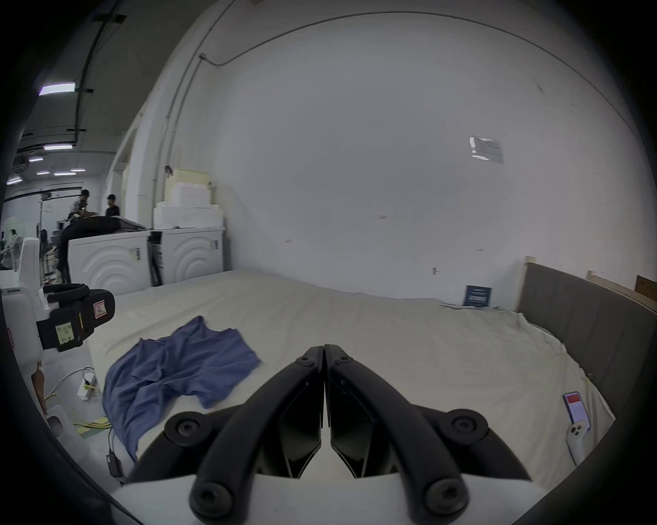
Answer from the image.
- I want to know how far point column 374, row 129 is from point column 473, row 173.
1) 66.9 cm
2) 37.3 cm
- 1
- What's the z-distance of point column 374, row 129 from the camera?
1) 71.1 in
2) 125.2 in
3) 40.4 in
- 3
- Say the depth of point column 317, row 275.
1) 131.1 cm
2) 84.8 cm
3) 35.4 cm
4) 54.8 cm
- 1
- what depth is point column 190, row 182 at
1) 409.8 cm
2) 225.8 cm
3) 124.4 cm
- 3
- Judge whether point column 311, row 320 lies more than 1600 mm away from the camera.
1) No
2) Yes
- 1
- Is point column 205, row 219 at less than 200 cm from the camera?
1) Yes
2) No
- 1
